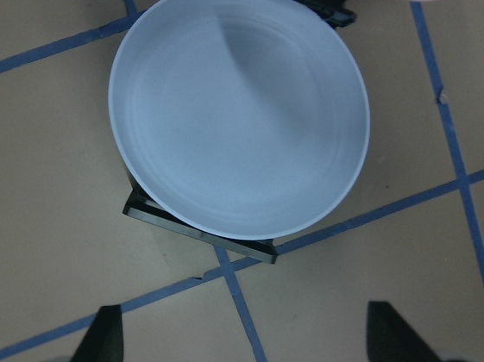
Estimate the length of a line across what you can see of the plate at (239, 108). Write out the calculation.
Physical size ≈ 19.7 cm
Edge pixels: (116, 57), (361, 166)
Size in pixels = sqrt((361 - 116)^2 + (166 - 57)^2) = 268 px
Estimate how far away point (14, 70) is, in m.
0.327
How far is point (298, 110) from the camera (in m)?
0.334
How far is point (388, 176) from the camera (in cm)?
36.7
